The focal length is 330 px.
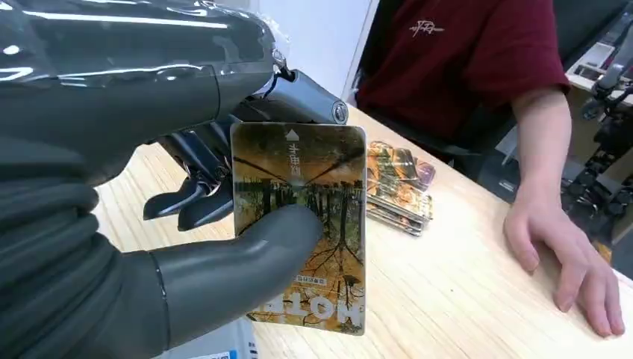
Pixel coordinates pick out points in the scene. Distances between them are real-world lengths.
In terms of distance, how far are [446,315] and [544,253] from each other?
6.88 inches

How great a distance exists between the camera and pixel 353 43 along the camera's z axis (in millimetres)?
479

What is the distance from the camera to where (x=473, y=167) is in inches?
26.51

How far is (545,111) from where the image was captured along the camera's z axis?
438 mm

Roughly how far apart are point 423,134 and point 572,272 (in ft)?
1.382

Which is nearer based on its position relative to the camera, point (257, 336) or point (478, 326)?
point (257, 336)

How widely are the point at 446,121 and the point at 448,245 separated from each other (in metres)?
0.416

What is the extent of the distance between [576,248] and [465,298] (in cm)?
12.5

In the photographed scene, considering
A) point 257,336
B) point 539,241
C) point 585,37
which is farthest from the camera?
point 585,37

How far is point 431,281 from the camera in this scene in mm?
266

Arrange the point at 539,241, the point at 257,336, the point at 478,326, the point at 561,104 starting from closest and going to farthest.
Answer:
the point at 257,336
the point at 478,326
the point at 539,241
the point at 561,104

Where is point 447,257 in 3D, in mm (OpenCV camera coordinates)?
(120, 70, 295)

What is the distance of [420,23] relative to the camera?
59.8cm

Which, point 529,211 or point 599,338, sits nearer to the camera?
point 599,338

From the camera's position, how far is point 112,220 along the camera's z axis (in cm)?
23.5

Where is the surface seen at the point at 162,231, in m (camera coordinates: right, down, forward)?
(-0.113, 0.037, 0.238)

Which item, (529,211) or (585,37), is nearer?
(529,211)

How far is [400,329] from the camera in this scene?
222 millimetres

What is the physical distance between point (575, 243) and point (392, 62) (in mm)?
474

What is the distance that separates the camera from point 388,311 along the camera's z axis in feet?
0.759

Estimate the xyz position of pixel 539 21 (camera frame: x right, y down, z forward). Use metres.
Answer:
(0.329, -0.236, 0.472)

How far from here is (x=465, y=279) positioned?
279 mm

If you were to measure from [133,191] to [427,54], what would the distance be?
552 millimetres
